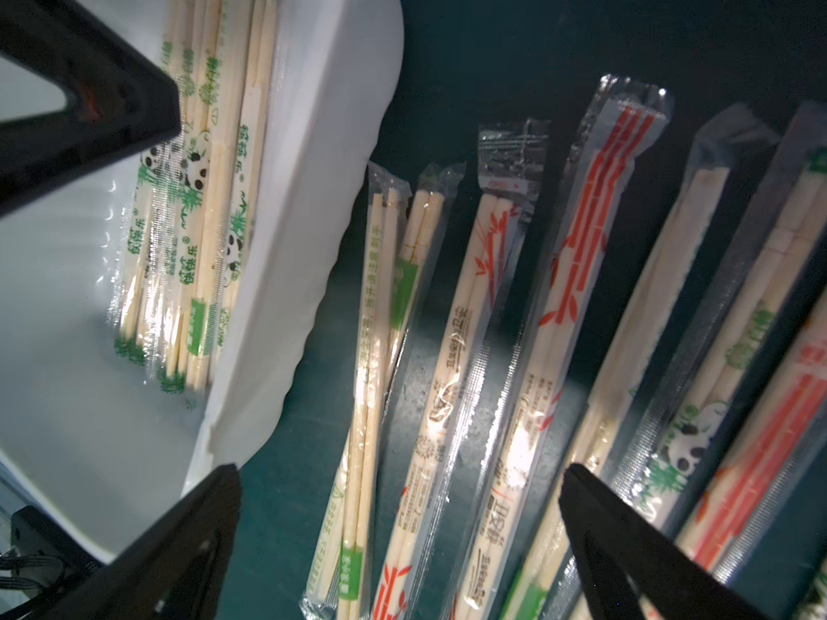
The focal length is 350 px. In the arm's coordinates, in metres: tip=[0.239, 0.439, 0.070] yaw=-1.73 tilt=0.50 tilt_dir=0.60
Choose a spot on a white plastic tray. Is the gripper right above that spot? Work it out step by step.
White plastic tray: at (88, 434)
Spot straight below the gripper: (439, 412)
Offset right in the image ≈ -0.162 m
Offset up in the image ≈ -0.021 m
Image right, in the arm's axes = (cos(yaw), sin(yaw)) = (cos(-1.73), sin(-1.73)) = (-0.159, -0.987)
Image up, in the arm's axes = (-sin(yaw), cos(yaw)) = (0.987, -0.159)
Move = offset right * image right + offset up * image up = -0.162 * (-0.159, -0.987) + (-0.021) * (0.987, -0.159) = (0.005, 0.163) m
Target = tip + move = (0.239, 0.439) + (0.005, 0.163) = (0.244, 0.602) m
Length of the move = sqrt(0.005^2 + 0.163^2) = 0.163 m
Lined up (within 0.02 m)? 0.163 >= 0.02, so no
